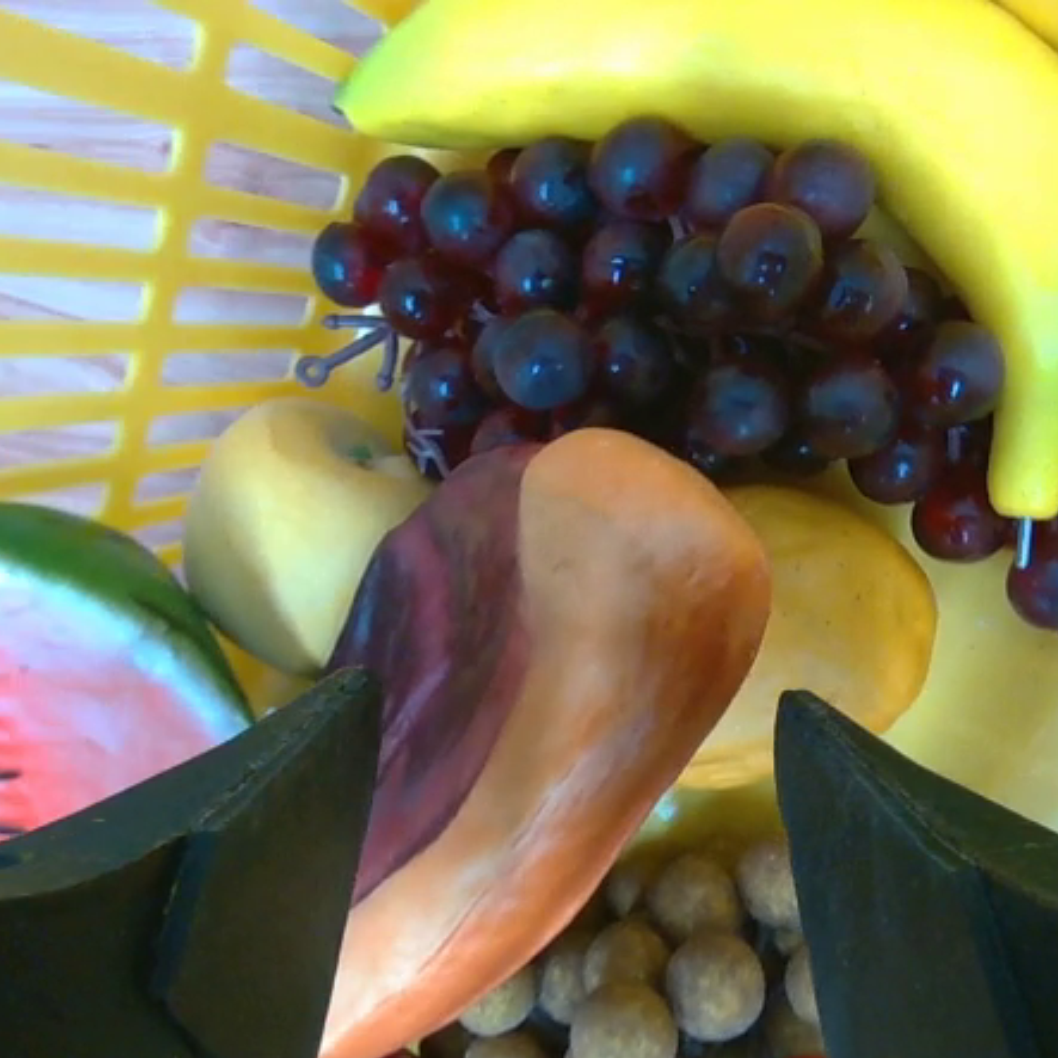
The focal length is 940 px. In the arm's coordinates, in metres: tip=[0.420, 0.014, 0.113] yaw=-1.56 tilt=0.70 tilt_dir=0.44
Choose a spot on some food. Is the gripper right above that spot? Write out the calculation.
Food: pixel (684, 287)
Going straight down, the gripper lands at: (573, 697)
Error right in the image ~ 0.007 m
Error up in the image ~ 0.065 m
Image right, in the arm's axes = (cos(yaw), sin(yaw)) = (cos(-1.56), sin(-1.56)) = (0.011, -1.000)
Image up, in the arm's axes = (-sin(yaw), cos(yaw)) = (1.000, 0.011)
Move = error right * image right + error up * image up = 0.007 * (0.011, -1.000) + 0.065 * (1.000, 0.011) = (0.065, -0.006) m
New position = tip + move = (0.420, 0.014) + (0.065, -0.006) = (0.485, 0.008) m
Distance to move = sqrt(0.065**2 + (-0.006)**2) = 0.065 m
Lined up (within 0.02 m)? 0.065 >= 0.02, so no
